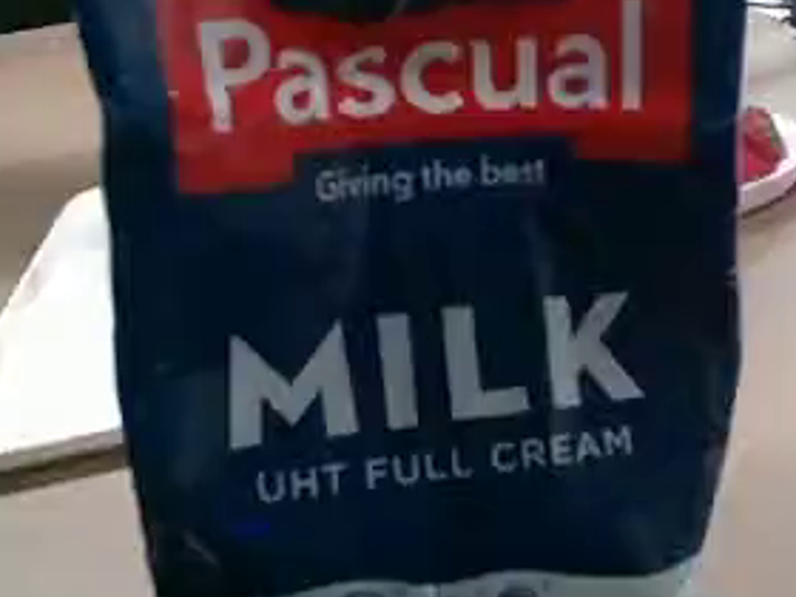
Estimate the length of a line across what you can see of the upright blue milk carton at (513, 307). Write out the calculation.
Actual size ≈ 5.6 cm
Edge pixels: (116, 301), (738, 311)
Size in pixels = √((738 - 116)² + (311 - 301)²) = 622 px
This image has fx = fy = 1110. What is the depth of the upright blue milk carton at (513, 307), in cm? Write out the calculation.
Depth = focal length × actual size / size in pixels = 1110 × 5.6 / 622 = 10.0 cm
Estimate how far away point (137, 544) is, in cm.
40.4
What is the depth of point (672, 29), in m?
0.10
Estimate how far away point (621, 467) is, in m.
0.10
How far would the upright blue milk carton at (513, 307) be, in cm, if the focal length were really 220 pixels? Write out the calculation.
Depth = focal length × actual size / size in pixels = 220 × 5.6 / 622 = 2.0 cm
